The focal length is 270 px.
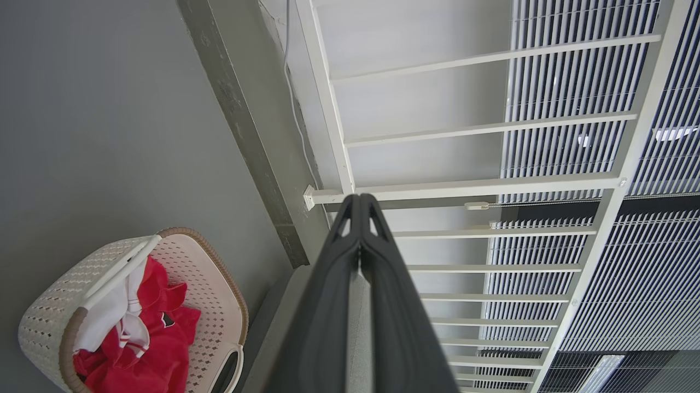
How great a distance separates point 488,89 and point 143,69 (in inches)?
37.55

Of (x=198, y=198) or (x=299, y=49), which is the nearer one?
(x=198, y=198)

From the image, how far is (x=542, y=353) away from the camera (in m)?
1.220

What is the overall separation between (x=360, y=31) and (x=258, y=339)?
3.057ft

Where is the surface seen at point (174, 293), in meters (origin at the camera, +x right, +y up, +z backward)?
(-0.309, -0.188, -0.464)

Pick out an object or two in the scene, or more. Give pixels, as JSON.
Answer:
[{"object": "basket", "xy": [46, 305]}]

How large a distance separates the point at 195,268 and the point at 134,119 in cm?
28.4

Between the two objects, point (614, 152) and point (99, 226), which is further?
point (614, 152)

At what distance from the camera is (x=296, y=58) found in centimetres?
91.5

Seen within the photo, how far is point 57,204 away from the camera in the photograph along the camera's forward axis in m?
0.345

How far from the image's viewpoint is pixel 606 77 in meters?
0.664

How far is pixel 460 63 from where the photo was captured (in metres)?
0.639

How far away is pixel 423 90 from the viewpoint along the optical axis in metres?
0.934

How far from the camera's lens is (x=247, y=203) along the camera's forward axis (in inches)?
29.52

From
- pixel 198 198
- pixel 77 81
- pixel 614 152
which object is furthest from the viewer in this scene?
pixel 614 152

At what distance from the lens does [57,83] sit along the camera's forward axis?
350 millimetres

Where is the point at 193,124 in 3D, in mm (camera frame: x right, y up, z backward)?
(-343, 140, -583)

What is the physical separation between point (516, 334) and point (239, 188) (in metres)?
1.388
